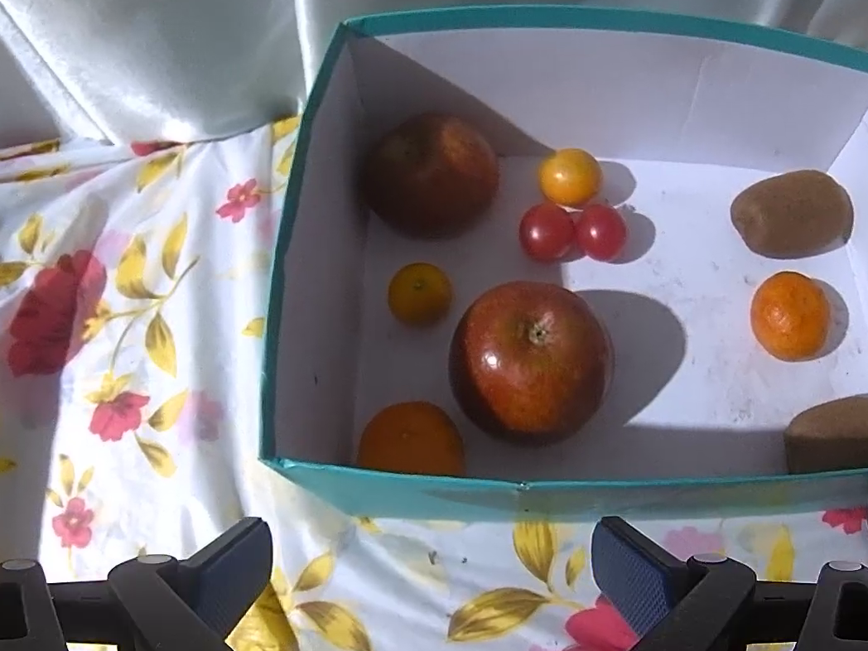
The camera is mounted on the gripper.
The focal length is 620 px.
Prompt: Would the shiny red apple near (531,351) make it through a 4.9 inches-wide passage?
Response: Yes.

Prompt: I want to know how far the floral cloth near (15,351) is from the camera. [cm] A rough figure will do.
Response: Roughly 32 centimeters.

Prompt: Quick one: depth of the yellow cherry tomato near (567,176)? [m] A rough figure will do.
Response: Roughly 0.30 meters.

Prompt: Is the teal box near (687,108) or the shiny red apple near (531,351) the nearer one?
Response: The shiny red apple.

